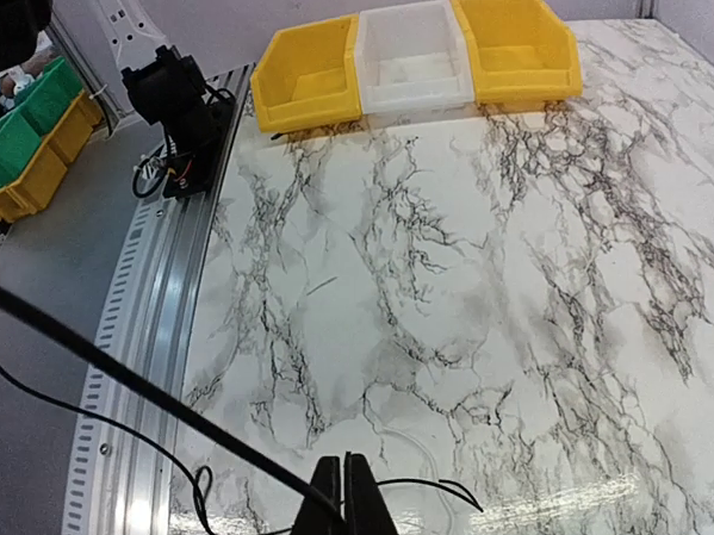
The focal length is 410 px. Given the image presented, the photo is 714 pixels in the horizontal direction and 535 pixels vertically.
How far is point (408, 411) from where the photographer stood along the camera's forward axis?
0.261 m

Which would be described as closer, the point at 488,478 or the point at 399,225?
the point at 488,478

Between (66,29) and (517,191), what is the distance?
0.766 metres

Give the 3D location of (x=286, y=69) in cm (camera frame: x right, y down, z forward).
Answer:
(-9.5, -27.3, 51.8)

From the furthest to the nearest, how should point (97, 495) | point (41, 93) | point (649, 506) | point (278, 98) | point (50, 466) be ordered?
point (41, 93) > point (278, 98) > point (50, 466) > point (97, 495) > point (649, 506)

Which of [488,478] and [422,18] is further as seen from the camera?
[422,18]

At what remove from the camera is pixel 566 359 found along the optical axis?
0.253 metres

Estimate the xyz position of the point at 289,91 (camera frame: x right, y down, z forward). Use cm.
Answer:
(-9.0, -23.8, 51.6)

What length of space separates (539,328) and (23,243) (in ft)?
2.403

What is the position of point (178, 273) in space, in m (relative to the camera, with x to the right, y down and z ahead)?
(-0.180, 0.006, 0.388)

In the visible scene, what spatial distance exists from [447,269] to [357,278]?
7.3cm

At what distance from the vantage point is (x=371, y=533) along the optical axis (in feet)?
0.201

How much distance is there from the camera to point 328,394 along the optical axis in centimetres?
28.0

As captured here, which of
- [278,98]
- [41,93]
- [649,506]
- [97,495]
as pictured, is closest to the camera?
[649,506]

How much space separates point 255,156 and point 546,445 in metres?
0.416

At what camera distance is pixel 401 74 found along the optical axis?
494 millimetres

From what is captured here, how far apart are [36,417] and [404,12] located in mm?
653

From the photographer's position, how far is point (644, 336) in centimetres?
24.4

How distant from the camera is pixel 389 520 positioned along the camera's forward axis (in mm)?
65

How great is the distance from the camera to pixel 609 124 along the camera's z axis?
367mm

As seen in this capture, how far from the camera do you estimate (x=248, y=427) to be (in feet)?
0.909

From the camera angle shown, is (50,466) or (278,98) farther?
(278,98)

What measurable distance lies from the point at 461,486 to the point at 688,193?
1.078 feet
